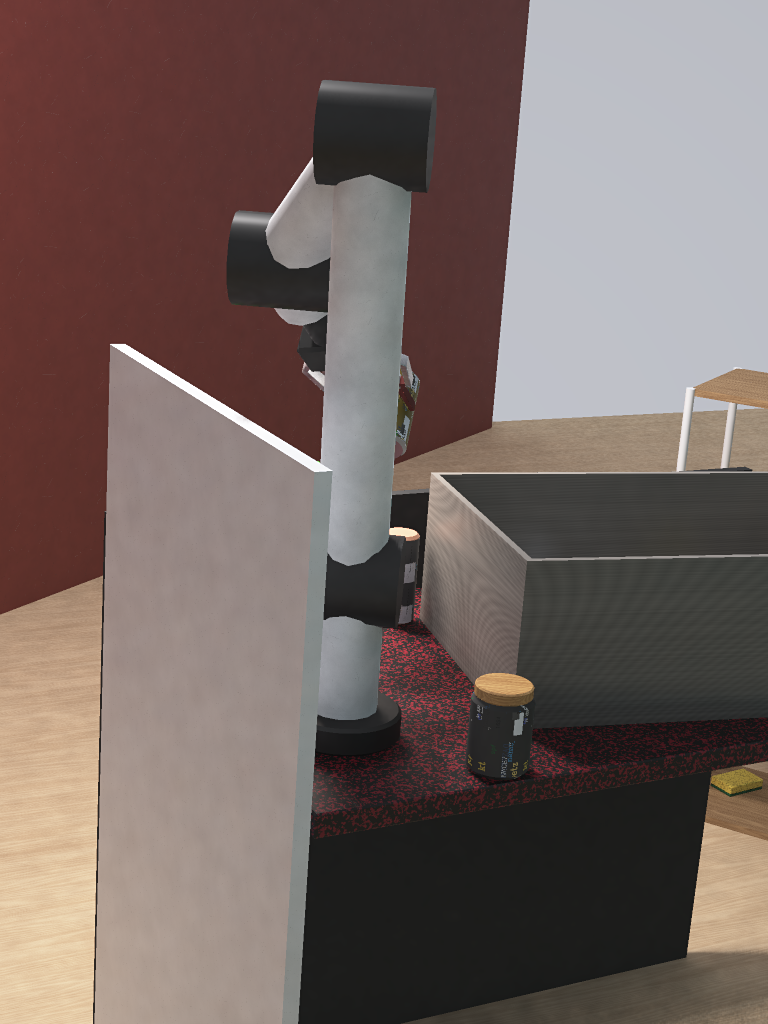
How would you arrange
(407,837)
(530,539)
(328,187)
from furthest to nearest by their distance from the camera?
(407,837) > (530,539) > (328,187)

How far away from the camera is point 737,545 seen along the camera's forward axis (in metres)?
2.521

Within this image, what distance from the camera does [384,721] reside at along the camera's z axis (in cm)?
196.7

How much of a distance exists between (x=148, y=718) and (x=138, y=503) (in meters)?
0.285

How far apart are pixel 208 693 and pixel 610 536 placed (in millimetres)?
745

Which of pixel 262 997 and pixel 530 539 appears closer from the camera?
pixel 262 997

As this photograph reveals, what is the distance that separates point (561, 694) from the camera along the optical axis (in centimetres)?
206.1

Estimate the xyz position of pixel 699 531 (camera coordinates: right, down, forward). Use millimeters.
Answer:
(474, 29, 2496)

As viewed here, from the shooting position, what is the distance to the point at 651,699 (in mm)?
2098

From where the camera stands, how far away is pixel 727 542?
8.250ft

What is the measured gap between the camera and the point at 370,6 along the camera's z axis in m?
5.708

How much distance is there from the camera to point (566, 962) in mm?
3002

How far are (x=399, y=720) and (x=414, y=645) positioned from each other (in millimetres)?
336

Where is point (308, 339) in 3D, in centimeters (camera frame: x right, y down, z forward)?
(-9.4, -21.5, 206.7)

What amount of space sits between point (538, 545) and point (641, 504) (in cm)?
16.8

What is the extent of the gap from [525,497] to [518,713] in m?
0.575

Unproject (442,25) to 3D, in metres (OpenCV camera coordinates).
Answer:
(0.217, -1.808, 6.174)

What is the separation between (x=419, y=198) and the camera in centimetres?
628.3

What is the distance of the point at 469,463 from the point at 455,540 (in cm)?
439.1

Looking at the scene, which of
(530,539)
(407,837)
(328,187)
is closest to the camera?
(328,187)

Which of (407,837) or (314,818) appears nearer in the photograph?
(314,818)

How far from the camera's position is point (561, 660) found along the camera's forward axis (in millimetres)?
2047
